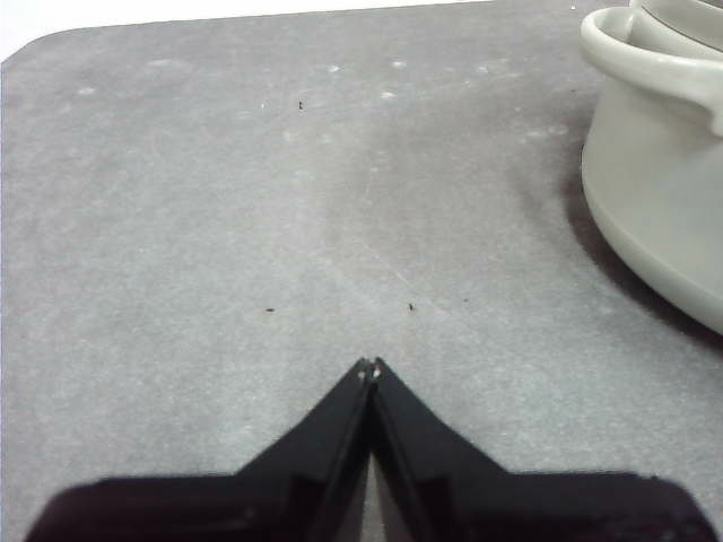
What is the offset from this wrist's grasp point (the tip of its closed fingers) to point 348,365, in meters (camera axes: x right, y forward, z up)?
(-0.010, 0.103, -0.016)

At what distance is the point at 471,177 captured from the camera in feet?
1.143

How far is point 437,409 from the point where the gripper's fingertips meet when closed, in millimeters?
94

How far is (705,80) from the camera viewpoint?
165 mm

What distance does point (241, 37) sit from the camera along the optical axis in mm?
590

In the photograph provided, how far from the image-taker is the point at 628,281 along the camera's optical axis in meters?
0.267

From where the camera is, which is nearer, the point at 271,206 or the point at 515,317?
the point at 515,317

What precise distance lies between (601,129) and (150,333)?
246 millimetres

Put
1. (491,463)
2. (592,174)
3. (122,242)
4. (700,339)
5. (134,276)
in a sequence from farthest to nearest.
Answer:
(122,242)
(134,276)
(592,174)
(700,339)
(491,463)

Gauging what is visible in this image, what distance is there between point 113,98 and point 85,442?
0.367 meters

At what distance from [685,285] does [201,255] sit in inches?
9.65

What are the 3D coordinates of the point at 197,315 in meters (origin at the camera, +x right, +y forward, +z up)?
(-0.089, 0.264, -0.023)

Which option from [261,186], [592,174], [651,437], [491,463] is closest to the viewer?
[491,463]

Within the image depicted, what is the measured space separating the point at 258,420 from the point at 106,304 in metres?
0.117

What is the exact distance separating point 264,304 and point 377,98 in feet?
0.837

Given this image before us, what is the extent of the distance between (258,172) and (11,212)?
163mm

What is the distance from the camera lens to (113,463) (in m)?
0.205

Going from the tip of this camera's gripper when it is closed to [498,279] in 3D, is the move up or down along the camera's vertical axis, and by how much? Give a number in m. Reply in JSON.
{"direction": "up", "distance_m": 0.023}

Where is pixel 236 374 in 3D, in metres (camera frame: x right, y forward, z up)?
(-0.061, 0.235, -0.047)

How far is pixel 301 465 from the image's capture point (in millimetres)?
80

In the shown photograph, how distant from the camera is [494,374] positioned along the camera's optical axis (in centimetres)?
22.8

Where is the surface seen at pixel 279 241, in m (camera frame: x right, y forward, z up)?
(-0.054, 0.307, 0.018)

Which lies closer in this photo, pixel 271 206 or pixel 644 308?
pixel 644 308

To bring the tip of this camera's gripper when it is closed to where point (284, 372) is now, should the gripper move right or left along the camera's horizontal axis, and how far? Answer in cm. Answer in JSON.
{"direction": "left", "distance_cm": 3.9}

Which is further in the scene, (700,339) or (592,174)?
(592,174)

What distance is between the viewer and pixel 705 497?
7.24 inches

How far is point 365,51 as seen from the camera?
53.7cm
